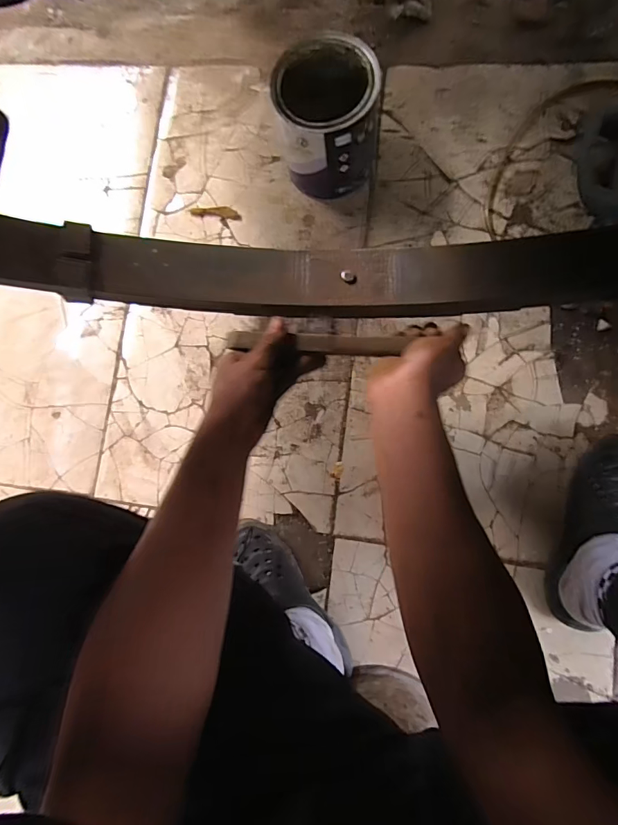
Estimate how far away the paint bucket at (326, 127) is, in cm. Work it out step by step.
Opposite edges: (327, 32), (327, 201)
True span ≈ 26.2 cm
Span in pixels = 201 - 32 = 169 px
Focal length ≈ 430 px
Depth = focal length · true span / span in pixels = 430 · 26.2 / 169 = 66.7 cm
